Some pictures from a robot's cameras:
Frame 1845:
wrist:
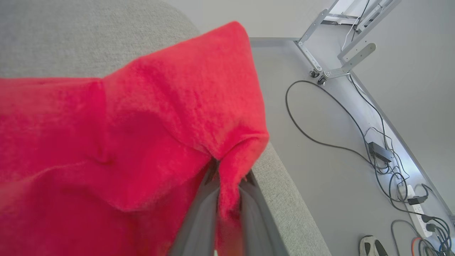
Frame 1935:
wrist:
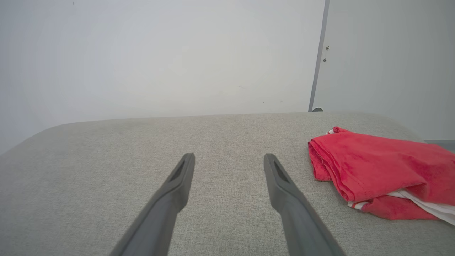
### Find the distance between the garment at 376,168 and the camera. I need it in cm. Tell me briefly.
I'd say 22.0 centimeters.

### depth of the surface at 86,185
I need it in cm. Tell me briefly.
Estimated at 29.6 centimeters.

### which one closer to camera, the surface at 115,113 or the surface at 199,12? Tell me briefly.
The surface at 199,12 is nearer the lens.

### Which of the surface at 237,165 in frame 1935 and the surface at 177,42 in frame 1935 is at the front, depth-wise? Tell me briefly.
It's the surface at 237,165 in frame 1935.

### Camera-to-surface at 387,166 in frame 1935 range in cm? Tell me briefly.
Looks like 21.8 centimeters.

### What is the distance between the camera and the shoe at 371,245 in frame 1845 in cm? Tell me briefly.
Maybe 48.6 centimeters.

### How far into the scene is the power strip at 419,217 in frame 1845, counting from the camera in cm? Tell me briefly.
The depth is 64.4 centimeters.

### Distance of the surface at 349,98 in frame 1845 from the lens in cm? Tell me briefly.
Depth: 85.8 centimeters.

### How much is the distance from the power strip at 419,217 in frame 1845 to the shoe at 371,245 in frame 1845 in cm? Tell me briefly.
I'd say 37.7 centimeters.

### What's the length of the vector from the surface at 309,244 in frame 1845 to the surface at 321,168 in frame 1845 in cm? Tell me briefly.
It comes to 51.6 centimeters.

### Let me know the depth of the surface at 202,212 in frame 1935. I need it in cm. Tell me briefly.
Roughly 23.6 centimeters.

